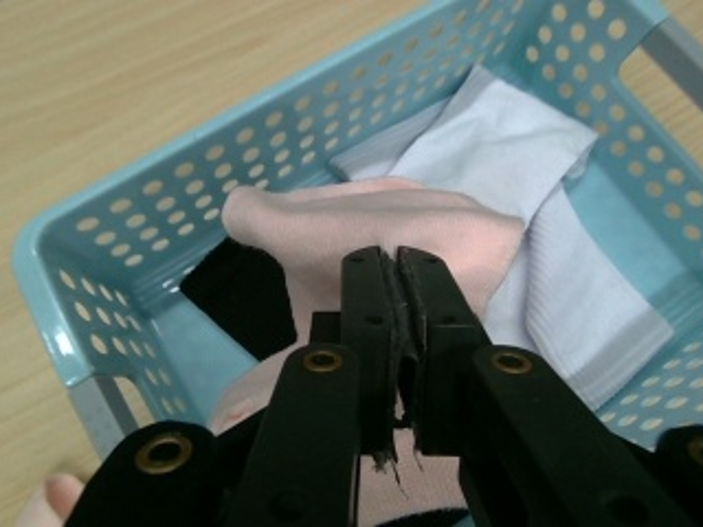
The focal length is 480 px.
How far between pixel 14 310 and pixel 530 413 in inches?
11.06

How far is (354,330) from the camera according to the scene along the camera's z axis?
0.082 meters

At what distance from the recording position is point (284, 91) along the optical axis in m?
0.201

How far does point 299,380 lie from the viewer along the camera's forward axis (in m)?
0.069

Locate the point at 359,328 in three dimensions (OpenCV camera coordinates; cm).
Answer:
(0.1, 1.1, 8.3)

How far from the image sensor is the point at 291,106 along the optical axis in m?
0.213

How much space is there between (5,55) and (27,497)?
261 millimetres

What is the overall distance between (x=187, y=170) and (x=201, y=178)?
11 millimetres

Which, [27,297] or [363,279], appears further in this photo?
[27,297]

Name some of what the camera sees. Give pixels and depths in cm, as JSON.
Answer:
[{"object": "pink sock", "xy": [378, 220], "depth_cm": 14.4}]

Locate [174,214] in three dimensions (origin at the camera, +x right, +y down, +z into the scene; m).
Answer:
(-0.085, -0.024, 0.228)

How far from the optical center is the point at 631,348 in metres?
0.249

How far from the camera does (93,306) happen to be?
198 mm

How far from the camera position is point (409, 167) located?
26.5cm

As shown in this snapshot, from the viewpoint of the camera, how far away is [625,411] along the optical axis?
22.3cm

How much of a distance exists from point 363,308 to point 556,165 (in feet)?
0.690

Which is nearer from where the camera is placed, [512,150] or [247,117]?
[247,117]

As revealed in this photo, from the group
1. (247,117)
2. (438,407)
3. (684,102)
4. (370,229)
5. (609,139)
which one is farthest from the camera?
(684,102)
